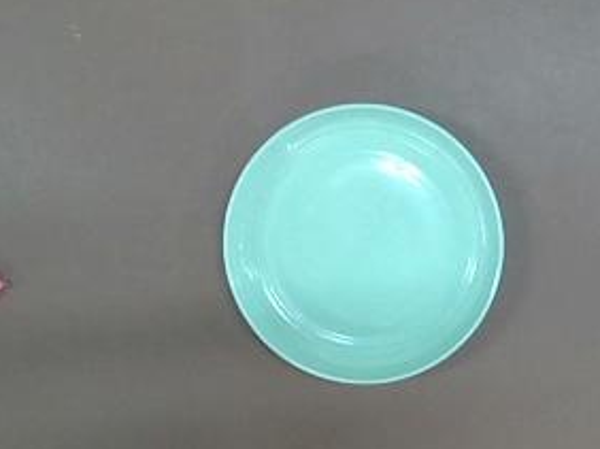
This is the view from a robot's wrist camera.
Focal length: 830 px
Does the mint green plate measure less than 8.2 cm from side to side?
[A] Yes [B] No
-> [B] No
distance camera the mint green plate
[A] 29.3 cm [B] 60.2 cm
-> [B] 60.2 cm
